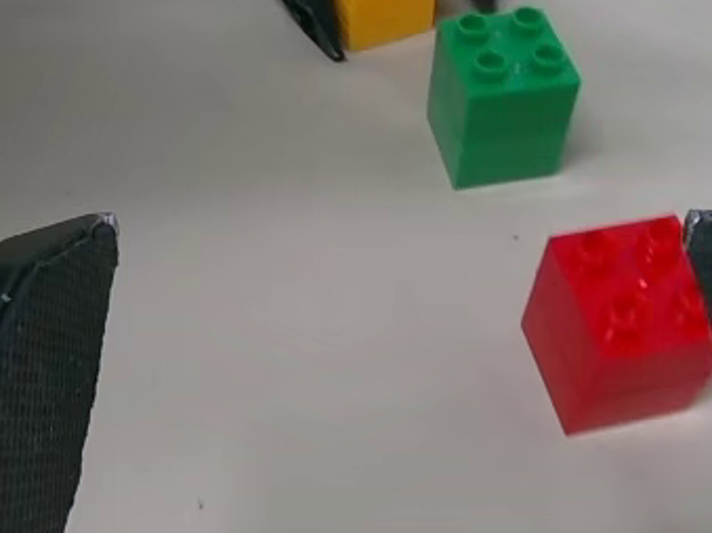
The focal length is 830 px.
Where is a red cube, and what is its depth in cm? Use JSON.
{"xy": [616, 328], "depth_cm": 14.8}
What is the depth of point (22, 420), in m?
0.07
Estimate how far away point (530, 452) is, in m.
0.17
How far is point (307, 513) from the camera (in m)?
0.16
